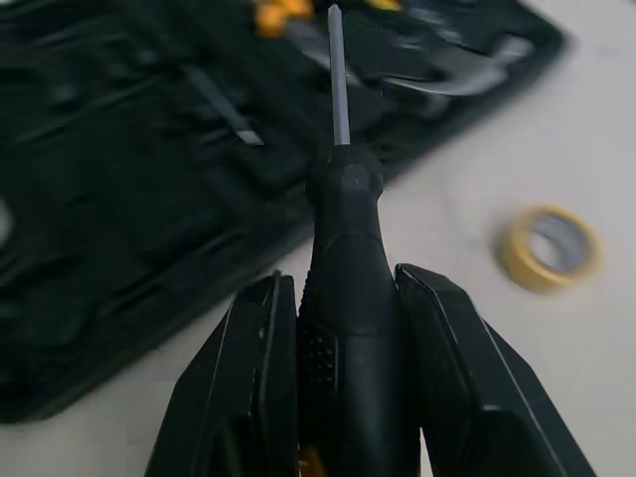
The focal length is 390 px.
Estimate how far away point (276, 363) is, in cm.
6.3
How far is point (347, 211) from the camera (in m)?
0.093
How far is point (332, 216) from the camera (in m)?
0.093
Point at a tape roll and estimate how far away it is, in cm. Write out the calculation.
Position in the image: (551, 250)
Opposite edges: (528, 210), (568, 285)
Apparent size = sqrt((568 - 528)^2 + (285 - 210)^2) = 85 px
Physical size ≈ 4.5 cm
Depth = focal length * physical size / apparent size = 390 * 4.5 / 85 = 20.6 cm
